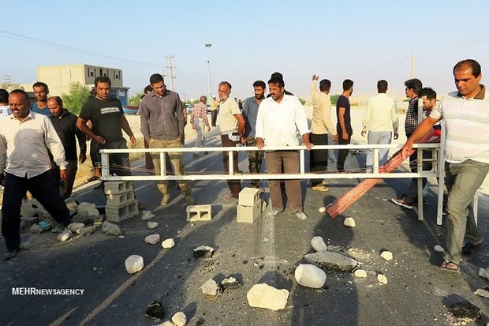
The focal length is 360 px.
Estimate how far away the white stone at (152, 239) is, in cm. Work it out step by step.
Edge pixels: (144, 240), (160, 237)
Actual size: about 21.1 cm
Size in pixels = sqrt((160 - 144)^2 + (240 - 237)^2) = 16 px
Depth = focal length * actual size / size in pixels = 360 * 21.1 / 16 = 474.8 cm
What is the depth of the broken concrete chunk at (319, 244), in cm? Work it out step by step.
Edge pixels: (310, 243), (325, 243)
Actual size: about 18.2 cm
Size in pixels = 325 - 310 = 15 px
Depth = focal length * actual size / size in pixels = 360 * 18.2 / 15 = 436.8 cm
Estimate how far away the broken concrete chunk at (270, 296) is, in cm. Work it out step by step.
Edge pixels: (246, 293), (287, 299)
Actual size: about 35.9 cm
Size in pixels = sqrt((287 - 246)^2 + (299 - 293)^2) = 41 px
Depth = focal length * actual size / size in pixels = 360 * 35.9 / 41 = 315.2 cm
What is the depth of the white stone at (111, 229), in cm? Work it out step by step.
Edge pixels: (101, 225), (121, 233)
Actual size: about 30.0 cm
Size in pixels = sqrt((121 - 101)^2 + (233 - 225)^2) = 22 px
Depth = focal length * actual size / size in pixels = 360 * 30.0 / 22 = 490.9 cm
